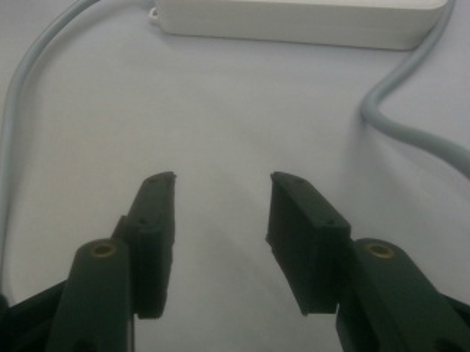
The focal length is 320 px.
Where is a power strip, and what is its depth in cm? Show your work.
Pixel: (369, 24)
Edge pixels: (157, 24), (434, 24)
Apparent span = 434 − 157 = 277 px
Real span ≈ 16.1 cm
Distance = focal length × real span ÷ apparent span = 320 × 16.1 ÷ 277 = 18.6 cm
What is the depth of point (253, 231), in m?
0.15
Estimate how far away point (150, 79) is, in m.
0.20
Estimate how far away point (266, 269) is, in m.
0.14
